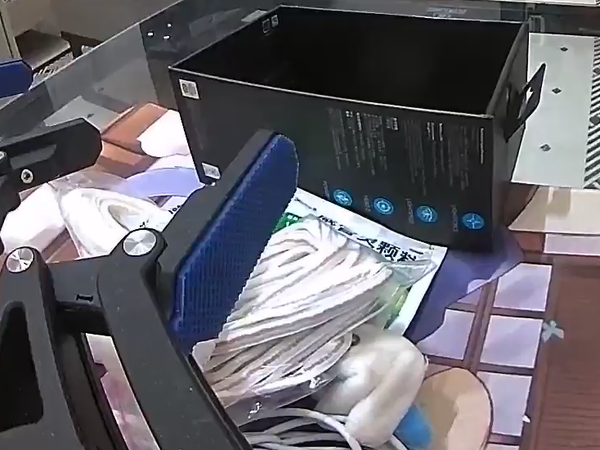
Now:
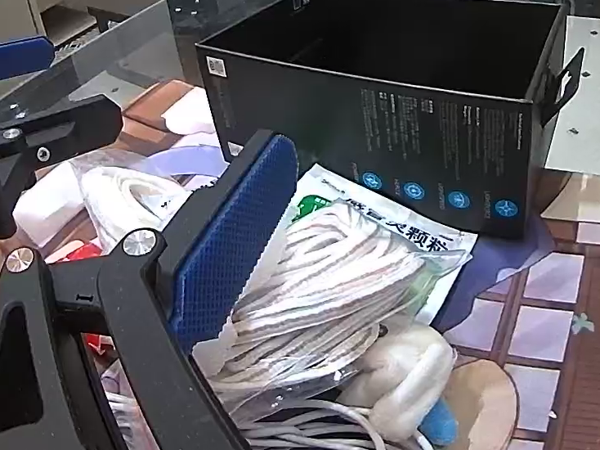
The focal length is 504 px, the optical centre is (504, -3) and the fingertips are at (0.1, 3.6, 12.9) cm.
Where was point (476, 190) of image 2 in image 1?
[444, 204]
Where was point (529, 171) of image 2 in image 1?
[493, 184]
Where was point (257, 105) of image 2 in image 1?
[229, 126]
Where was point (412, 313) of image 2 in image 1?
[382, 323]
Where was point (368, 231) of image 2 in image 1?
[337, 244]
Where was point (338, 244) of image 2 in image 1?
[309, 257]
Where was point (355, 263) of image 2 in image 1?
[325, 275]
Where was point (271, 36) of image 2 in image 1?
[242, 58]
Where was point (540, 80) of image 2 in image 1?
[501, 96]
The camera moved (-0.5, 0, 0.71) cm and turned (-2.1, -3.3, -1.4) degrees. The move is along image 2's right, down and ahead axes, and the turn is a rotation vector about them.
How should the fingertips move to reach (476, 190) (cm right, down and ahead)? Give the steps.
In image 1: (444, 204)
Lens distortion: too large to triangulate
Estimated depth ≈ 20.3 cm
Right of the camera ≈ -1.2 cm
Down from the camera ≈ 8.2 cm
From the fingertips = (right, down, depth) − fingertips = (-1.2, 8.2, 20.3) − (0.1, 3.6, 12.9) = (-1.3, 4.6, 7.4) cm
Between the fingers? no
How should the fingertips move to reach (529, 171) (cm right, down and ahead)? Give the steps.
In image 1: (493, 184)
Lens distortion: too large to triangulate
Estimated depth ≈ 19.6 cm
Right of the camera ≈ 1.0 cm
Down from the camera ≈ 7.1 cm
From the fingertips = (right, down, depth) − fingertips = (1.0, 7.1, 19.6) − (0.1, 3.6, 12.9) = (0.9, 3.5, 6.7) cm
Between the fingers? no
